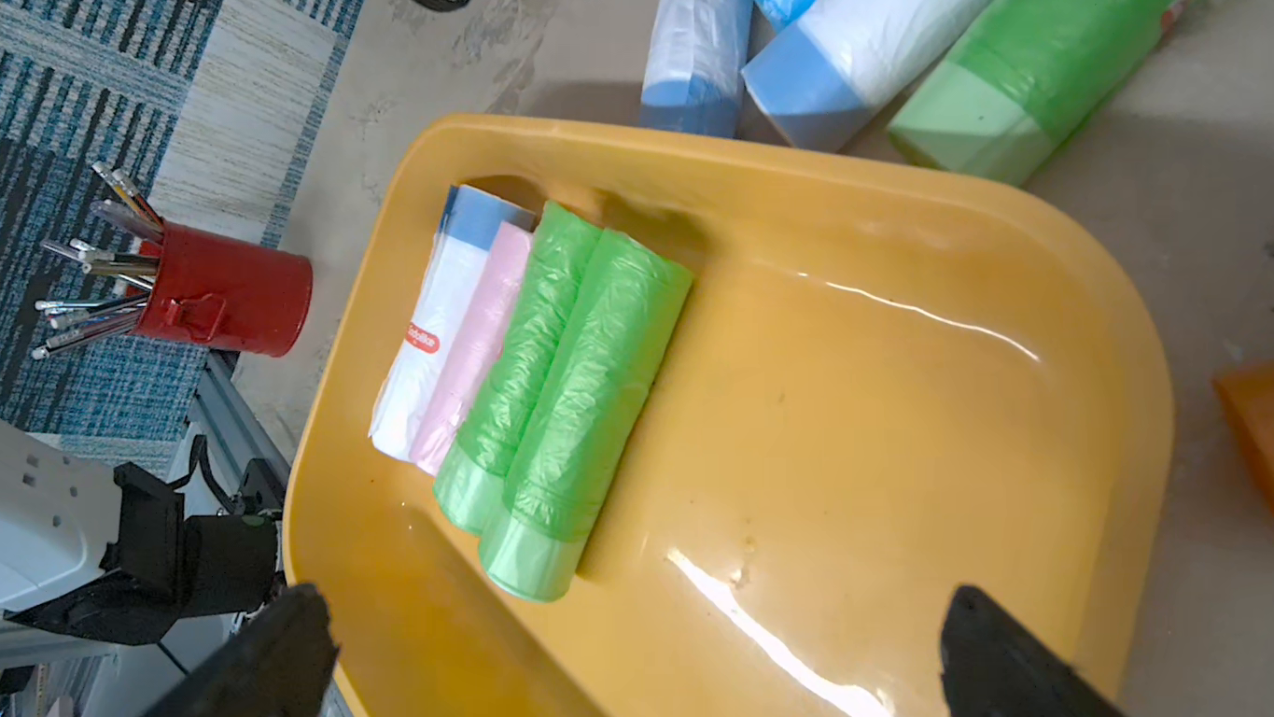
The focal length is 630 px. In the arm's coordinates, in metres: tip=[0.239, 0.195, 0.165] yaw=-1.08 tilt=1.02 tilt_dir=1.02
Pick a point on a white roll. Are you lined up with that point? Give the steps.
White roll: at (903, 4)
Where the gripper would land, going straight down: (933, 574)
Gap right in the image ≈ 0.028 m (measured in the arm's xy plane; from this camera angle, the point appears left of the landing spot)
Gap up in the image ≈ 0.173 m
Image right, in the arm's axes = (cos(yaw), sin(yaw)) = (cos(-1.08), sin(-1.08)) = (0.471, -0.882)
Image up, in the arm's axes = (-sin(yaw), cos(yaw)) = (0.882, 0.471)
Move = gap right · image right + gap up · image up = 0.028 · (0.471, -0.882) + 0.173 · (0.882, 0.471) = (0.166, 0.057) m
Goal = tip + move = (0.239, 0.195) + (0.166, 0.057) = (0.405, 0.252) m
Distance to move = √(0.166² + 0.057²) = 0.176 m
Lined up (within 0.02 m)? 0.176 ≥ 0.02, so no
